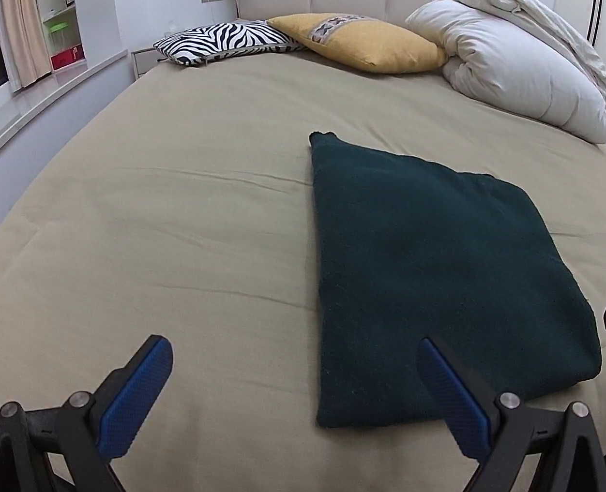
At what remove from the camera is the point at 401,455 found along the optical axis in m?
0.135

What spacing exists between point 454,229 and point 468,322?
0.093 metres

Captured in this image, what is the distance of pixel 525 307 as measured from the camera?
0.193m

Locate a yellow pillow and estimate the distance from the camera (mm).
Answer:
[360, 42], 532 mm

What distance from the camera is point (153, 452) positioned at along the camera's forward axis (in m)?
0.125

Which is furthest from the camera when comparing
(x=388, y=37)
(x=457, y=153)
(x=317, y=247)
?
(x=388, y=37)

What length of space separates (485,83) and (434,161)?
0.403 m

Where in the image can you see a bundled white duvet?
(520, 60)

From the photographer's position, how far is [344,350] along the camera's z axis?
0.171 metres

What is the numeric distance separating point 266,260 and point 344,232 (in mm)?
66

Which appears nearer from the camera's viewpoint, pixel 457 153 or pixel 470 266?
pixel 470 266

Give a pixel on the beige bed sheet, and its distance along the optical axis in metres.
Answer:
[176,215], 0.250 metres

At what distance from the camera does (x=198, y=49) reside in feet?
1.855

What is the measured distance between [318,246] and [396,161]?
150mm

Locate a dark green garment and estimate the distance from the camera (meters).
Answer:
(433, 273), 0.215 meters

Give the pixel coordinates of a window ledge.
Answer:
(2, 123)

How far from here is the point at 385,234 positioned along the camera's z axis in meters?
0.239

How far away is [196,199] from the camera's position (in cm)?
26.6

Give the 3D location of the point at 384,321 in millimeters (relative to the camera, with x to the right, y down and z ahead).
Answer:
(54, 50, 187)

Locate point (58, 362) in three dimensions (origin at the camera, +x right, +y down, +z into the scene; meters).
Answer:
(-0.175, 0.084, 0.148)

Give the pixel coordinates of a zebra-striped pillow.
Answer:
(220, 42)

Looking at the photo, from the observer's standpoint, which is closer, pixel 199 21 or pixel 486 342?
pixel 486 342

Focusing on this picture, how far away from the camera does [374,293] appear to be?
20.1 centimetres
